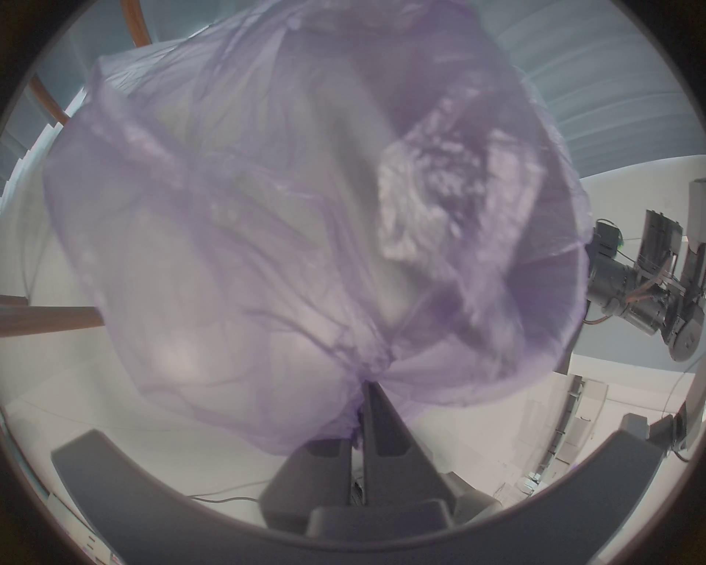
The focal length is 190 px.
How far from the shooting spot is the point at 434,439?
1.152 feet
